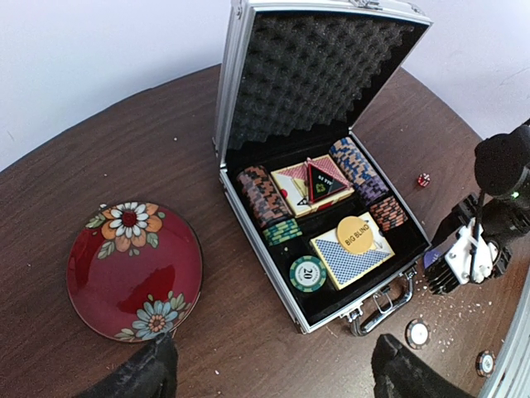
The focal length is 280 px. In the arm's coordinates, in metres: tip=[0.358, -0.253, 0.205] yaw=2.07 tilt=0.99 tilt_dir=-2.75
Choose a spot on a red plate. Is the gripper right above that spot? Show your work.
Red plate: pixel (135, 271)
Going straight down, the gripper lands at: (245, 358)
Gap right in the image ≈ -0.124 m
Gap up in the image ≈ 0.080 m
Image right, in the arm's axes = (cos(yaw), sin(yaw)) = (cos(2.07), sin(2.07)) = (-0.479, 0.878)
Image up, in the arm's axes = (-sin(yaw), cos(yaw)) = (-0.878, -0.479)
Move = gap right × image right + gap up × image up = -0.124 × (-0.479, 0.878) + 0.080 × (-0.878, -0.479) = (-0.011, -0.147) m
Target = tip + move = (0.358, -0.253) + (-0.011, -0.147) = (0.347, -0.400) m
Distance to move = √((-0.011)² + (-0.147)²) = 0.147 m
Lined up (within 0.02 m)? 0.147 ≥ 0.02, so no
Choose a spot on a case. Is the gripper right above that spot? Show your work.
Case: pixel (306, 64)
Going straight down, the gripper lands at: (245, 358)
Gap right in the image ≈ 0.033 m
Gap up in the image ≈ 0.234 m
Image right, in the arm's axes = (cos(yaw), sin(yaw)) = (cos(2.07), sin(2.07)) = (-0.479, 0.878)
Image up, in the arm's axes = (-sin(yaw), cos(yaw)) = (-0.878, -0.479)
Move = gap right × image right + gap up × image up = 0.033 × (-0.479, 0.878) + 0.234 × (-0.878, -0.479) = (-0.221, -0.083) m
Target = tip + move = (0.358, -0.253) + (-0.221, -0.083) = (0.137, -0.336) m
Distance to move = √((-0.221)² + (-0.083)²) = 0.236 m
Lined up (within 0.02 m)? 0.236 ≥ 0.02, so no
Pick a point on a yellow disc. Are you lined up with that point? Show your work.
Yellow disc: pixel (354, 232)
Going straight down, the gripper lands at: (245, 358)
Gap right in the image ≈ 0.118 m
Gap up in the image ≈ 0.137 m
Image right, in the arm's axes = (cos(yaw), sin(yaw)) = (cos(2.07), sin(2.07)) = (-0.479, 0.878)
Image up, in the arm's axes = (-sin(yaw), cos(yaw)) = (-0.878, -0.479)
Move = gap right × image right + gap up × image up = 0.118 × (-0.479, 0.878) + 0.137 × (-0.878, -0.479) = (-0.177, 0.038) m
Target = tip + move = (0.358, -0.253) + (-0.177, 0.038) = (0.181, -0.215) m
Distance to move = √((-0.177)² + 0.038²) = 0.181 m
Lined up (within 0.02 m)? 0.181 ≥ 0.02, so no
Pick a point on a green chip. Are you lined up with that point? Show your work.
Green chip: pixel (308, 269)
Going straight down, the gripper lands at: (245, 358)
Gap right in the image ≈ 0.064 m
Gap up in the image ≈ 0.095 m
Image right, in the arm's axes = (cos(yaw), sin(yaw)) = (cos(2.07), sin(2.07)) = (-0.479, 0.878)
Image up, in the arm's axes = (-sin(yaw), cos(yaw)) = (-0.878, -0.479)
Move = gap right × image right + gap up × image up = 0.064 × (-0.479, 0.878) + 0.095 × (-0.878, -0.479) = (-0.114, 0.011) m
Target = tip + move = (0.358, -0.253) + (-0.114, 0.011) = (0.244, -0.242) m
Distance to move = √((-0.114)² + 0.011²) = 0.115 m
Lined up (within 0.02 m)? 0.115 ≥ 0.02, so no
